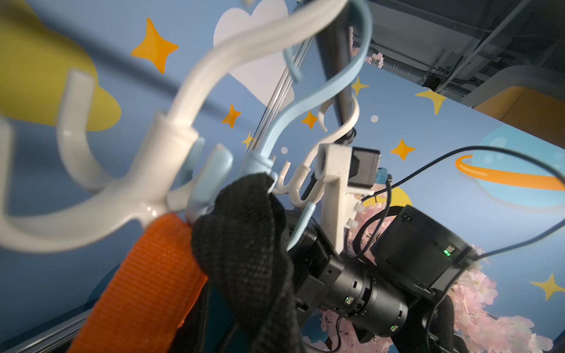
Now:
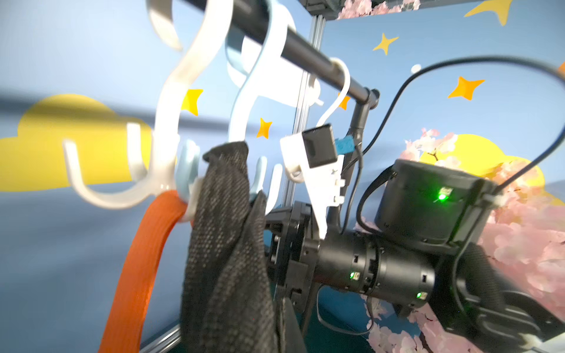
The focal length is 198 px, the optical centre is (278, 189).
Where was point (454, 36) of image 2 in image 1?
[405, 106]
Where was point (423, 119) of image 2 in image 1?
hidden
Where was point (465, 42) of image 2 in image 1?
[411, 114]
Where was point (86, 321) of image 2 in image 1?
out of view
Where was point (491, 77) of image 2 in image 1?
[419, 148]
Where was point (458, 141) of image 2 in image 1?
hidden
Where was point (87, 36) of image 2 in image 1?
out of view
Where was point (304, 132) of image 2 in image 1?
moved
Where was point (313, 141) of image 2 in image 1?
moved
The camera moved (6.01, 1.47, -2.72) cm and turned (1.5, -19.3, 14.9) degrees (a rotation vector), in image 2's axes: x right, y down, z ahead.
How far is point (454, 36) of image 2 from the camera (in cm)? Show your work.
In image 1: (405, 106)
Lens distortion: small, but non-square pixels can throw off triangulation
Estimated depth ≈ 48.1 cm
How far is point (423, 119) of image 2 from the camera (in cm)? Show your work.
In image 1: hidden, so can't triangulate
Estimated depth ≈ 54.4 cm
